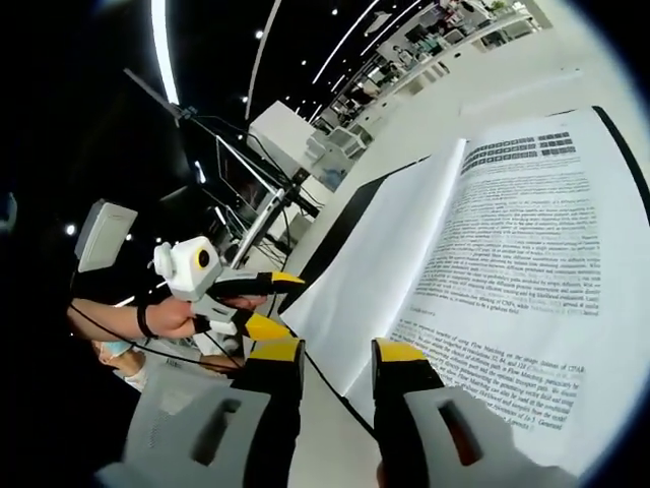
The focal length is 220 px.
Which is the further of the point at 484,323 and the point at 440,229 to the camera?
the point at 440,229

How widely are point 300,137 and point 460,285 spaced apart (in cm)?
471.0

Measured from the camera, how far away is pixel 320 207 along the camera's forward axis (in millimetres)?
772

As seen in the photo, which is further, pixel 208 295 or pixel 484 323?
pixel 208 295

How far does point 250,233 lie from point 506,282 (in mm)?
527

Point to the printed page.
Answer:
[507, 254]

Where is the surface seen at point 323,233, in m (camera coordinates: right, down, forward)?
(-0.022, -0.033, 0.469)

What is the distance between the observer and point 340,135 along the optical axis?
9.769 ft

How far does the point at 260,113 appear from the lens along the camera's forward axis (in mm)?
4102

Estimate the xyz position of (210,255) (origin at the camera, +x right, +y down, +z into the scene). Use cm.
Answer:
(-16.2, 1.0, 24.9)

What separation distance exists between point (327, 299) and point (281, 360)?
0.587 feet

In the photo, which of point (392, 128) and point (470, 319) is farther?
point (392, 128)

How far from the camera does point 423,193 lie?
0.737 feet

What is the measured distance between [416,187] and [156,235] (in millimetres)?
4771

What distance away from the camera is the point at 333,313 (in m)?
0.23

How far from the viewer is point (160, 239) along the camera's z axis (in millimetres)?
3462

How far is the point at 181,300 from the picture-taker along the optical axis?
22.5cm

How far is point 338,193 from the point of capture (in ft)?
1.99
